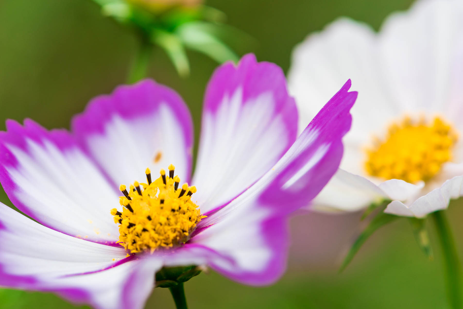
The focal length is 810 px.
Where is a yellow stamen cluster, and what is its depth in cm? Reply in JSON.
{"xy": [412, 150], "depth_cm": 14.6}
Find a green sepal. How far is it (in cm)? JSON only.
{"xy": [366, 235], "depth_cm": 12.3}
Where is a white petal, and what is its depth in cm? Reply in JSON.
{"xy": [242, 129], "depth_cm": 12.6}
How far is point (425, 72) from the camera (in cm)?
15.9
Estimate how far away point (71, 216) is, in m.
0.121
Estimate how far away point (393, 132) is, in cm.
15.5
